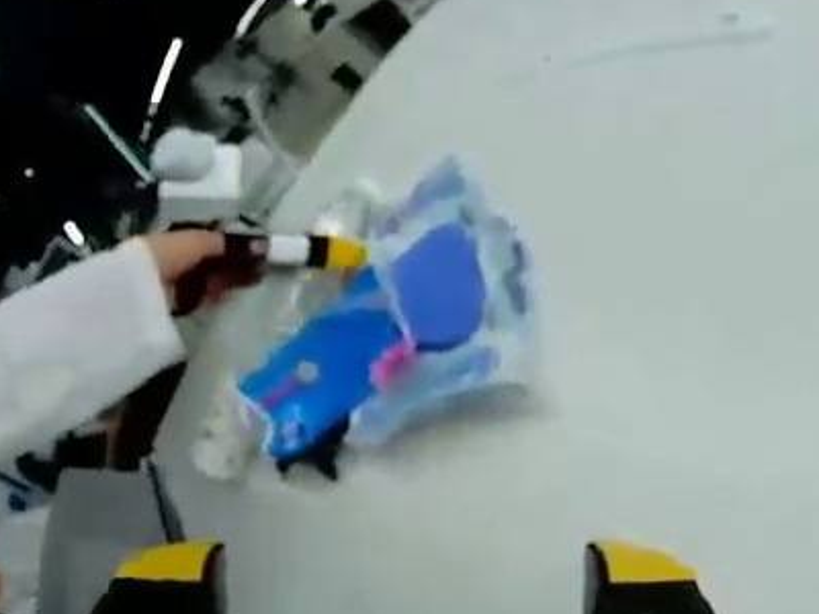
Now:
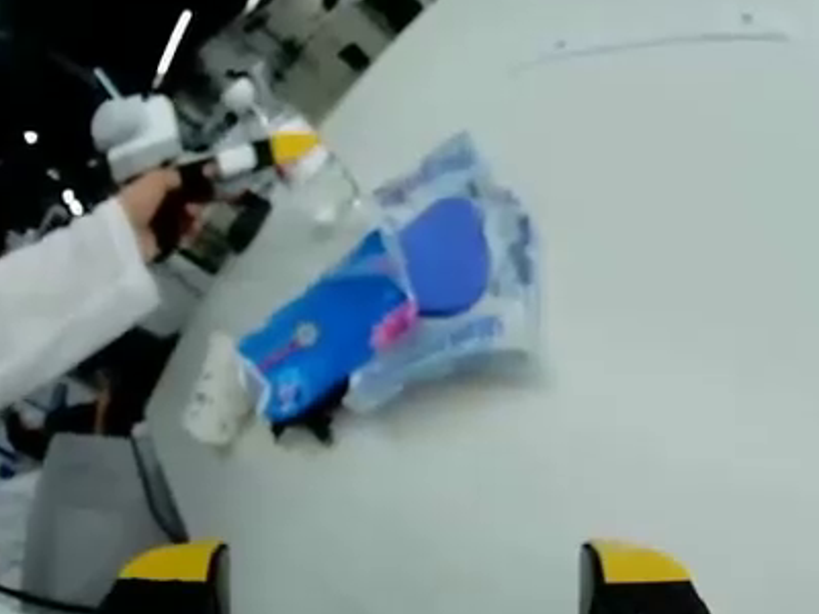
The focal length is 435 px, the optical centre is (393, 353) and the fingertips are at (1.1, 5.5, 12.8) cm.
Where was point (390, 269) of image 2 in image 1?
[385, 303]
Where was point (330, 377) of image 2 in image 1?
[331, 415]
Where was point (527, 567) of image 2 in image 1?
[532, 583]
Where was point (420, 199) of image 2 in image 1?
[414, 229]
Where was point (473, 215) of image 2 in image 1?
[467, 245]
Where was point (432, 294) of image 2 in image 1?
[428, 328]
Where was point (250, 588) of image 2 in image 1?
out of view
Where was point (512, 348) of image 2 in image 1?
[510, 381]
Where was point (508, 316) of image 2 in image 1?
[505, 347]
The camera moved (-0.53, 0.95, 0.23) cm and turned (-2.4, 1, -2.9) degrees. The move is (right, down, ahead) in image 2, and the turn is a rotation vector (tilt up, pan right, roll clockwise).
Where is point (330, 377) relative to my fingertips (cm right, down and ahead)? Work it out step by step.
Same point in image 1: (331, 415)
Lens distortion: too large to triangulate
Depth by eye: about 26.3 cm
Right of the camera = (x - centre x) * depth / focal length = (330 - 393) * 26.3 / 435 = -3.8 cm
Down from the camera = (y - centre y) * depth / focal length = (377 - 353) * 26.3 / 435 = 1.5 cm
Offset = (right, down, depth) - fingertips = (-3.8, 1.5, 26.3) - (1.1, 5.5, 12.8) = (-4.9, -4.0, 13.5) cm
Between the fingers? no
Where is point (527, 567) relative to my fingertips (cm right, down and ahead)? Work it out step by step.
Same point in image 1: (532, 583)
Lens distortion: too large to triangulate
Depth by eye: about 16.1 cm
Right of the camera: about 5.6 cm
Down from the camera: about 9.0 cm
Offset = (right, down, depth) - fingertips = (5.6, 9.0, 16.1) - (1.1, 5.5, 12.8) = (4.5, 3.5, 3.3) cm
Between the fingers? no
